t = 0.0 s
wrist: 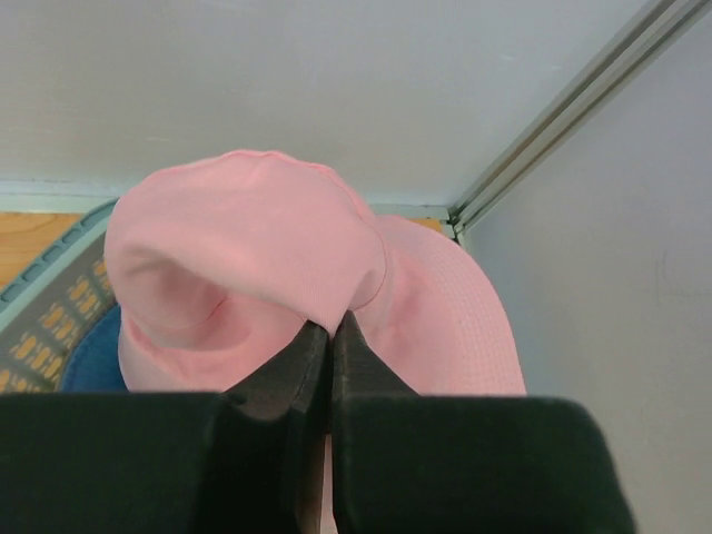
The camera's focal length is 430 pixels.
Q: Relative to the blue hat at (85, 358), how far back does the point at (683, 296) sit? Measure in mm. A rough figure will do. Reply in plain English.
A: Close to 58 millimetres.
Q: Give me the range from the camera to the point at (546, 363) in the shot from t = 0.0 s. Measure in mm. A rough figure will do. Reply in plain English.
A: Roughly 497 millimetres.
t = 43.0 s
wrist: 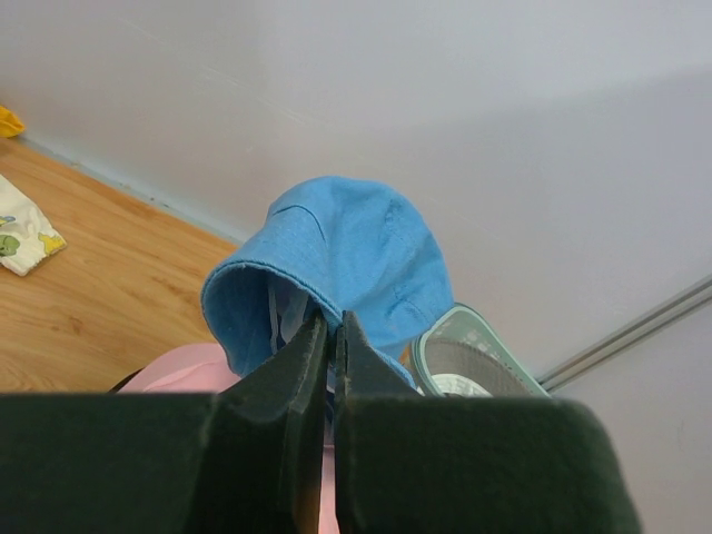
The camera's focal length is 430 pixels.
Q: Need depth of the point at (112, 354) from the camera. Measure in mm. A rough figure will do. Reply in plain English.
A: Estimated at 505 millimetres.
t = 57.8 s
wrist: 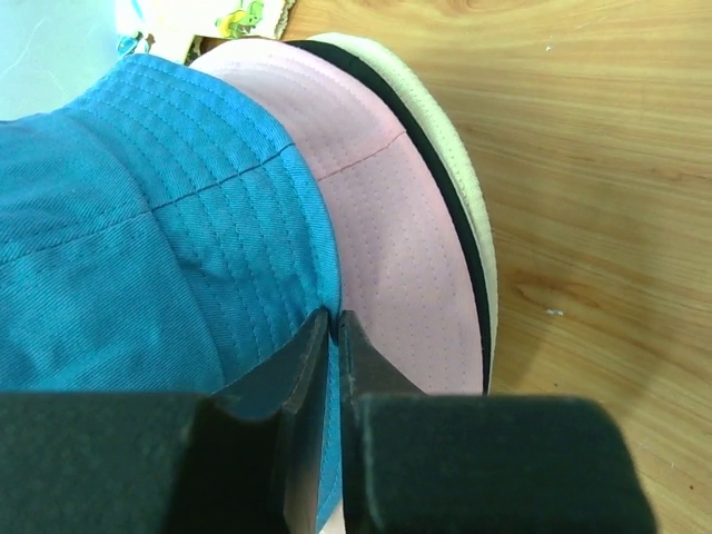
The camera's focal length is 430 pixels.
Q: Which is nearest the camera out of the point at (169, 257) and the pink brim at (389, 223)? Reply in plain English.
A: The nearer one is the point at (169, 257).
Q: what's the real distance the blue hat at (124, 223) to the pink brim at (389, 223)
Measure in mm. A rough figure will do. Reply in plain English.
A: Straight line: 90 millimetres.
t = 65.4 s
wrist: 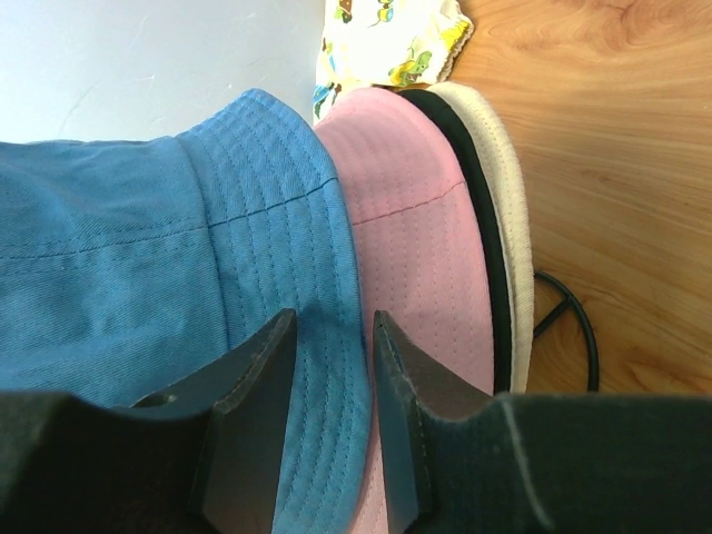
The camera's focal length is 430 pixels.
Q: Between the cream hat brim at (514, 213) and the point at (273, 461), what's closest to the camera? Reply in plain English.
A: I'd say the point at (273, 461).
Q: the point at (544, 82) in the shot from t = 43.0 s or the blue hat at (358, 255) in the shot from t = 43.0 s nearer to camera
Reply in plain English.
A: The blue hat at (358, 255) in the shot from t = 43.0 s, I think.
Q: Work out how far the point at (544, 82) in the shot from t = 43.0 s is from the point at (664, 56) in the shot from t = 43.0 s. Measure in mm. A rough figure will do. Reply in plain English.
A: It comes to 141 millimetres.
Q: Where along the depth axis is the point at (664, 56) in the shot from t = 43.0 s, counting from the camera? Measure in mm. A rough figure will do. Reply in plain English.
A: Close to 528 millimetres.
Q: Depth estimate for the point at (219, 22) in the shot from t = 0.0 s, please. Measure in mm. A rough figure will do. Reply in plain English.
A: Estimated at 317 millimetres.
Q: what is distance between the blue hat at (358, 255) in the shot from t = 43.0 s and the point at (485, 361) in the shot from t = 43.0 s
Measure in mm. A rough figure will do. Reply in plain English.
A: My estimate is 536 millimetres.
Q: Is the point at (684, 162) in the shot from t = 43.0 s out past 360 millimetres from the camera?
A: Yes.
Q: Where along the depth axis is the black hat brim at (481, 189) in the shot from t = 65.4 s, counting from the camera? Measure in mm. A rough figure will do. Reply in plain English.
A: It's roughly 166 millimetres from the lens.
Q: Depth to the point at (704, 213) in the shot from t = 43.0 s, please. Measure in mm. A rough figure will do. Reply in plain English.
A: That's 666 millimetres.
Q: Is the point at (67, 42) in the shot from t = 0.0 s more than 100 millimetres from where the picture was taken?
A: Yes.
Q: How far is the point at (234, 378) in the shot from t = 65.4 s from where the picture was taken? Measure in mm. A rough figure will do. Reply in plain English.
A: Looks like 87 millimetres.
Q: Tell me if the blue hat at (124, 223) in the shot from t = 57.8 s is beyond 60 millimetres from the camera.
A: Yes.
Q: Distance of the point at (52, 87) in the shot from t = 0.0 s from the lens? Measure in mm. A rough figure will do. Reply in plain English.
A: Maybe 342 millimetres.
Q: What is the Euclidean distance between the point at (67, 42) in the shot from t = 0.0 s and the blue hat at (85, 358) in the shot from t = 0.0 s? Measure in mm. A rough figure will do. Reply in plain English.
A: Roughly 229 millimetres in a straight line.
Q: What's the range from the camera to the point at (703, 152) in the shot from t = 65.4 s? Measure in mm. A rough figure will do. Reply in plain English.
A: 215 millimetres from the camera.
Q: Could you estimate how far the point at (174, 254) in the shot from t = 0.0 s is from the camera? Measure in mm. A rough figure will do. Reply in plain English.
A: The camera is 139 millimetres from the point at (174, 254) in the shot from t = 0.0 s.
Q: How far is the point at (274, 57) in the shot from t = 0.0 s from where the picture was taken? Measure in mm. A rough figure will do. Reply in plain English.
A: Somewhere near 353 millimetres.
